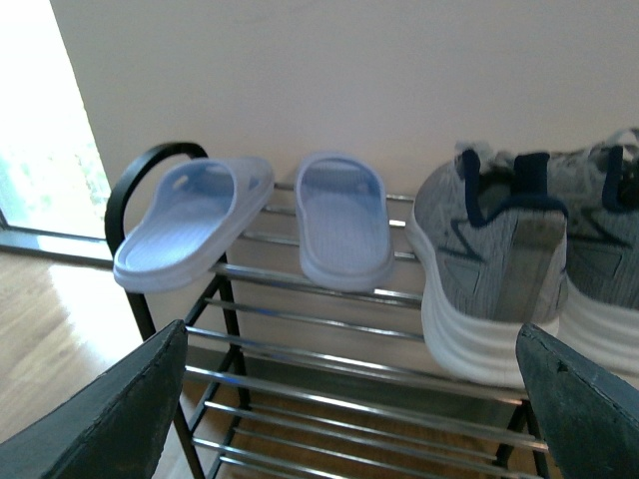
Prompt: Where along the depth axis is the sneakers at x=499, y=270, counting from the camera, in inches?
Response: ~8.7 inches

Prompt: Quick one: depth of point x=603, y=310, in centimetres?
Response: ~22.8 centimetres

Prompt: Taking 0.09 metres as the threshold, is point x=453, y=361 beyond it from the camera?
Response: Yes

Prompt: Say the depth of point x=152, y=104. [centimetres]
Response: ~50.8 centimetres

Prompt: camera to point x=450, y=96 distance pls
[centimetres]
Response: ~42.6 centimetres

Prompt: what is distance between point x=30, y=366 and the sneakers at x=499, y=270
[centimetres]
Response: ~118.8 centimetres

